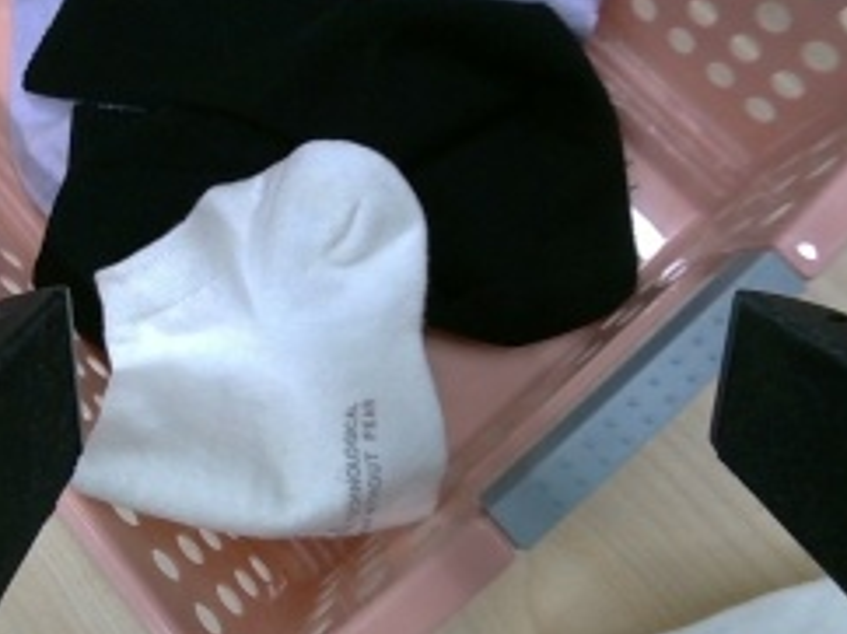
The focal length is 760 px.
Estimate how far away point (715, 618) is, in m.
0.213
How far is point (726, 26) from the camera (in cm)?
20.5
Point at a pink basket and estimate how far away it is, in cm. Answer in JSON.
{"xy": [799, 82], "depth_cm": 19.8}
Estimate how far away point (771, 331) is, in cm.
8.6
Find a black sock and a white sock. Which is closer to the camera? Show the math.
Black sock: pixel (397, 120), depth ≈ 22.7 cm
White sock: pixel (281, 345), depth ≈ 19.0 cm
Comparison: 19.0 < 22.7
Closer to the camera: white sock
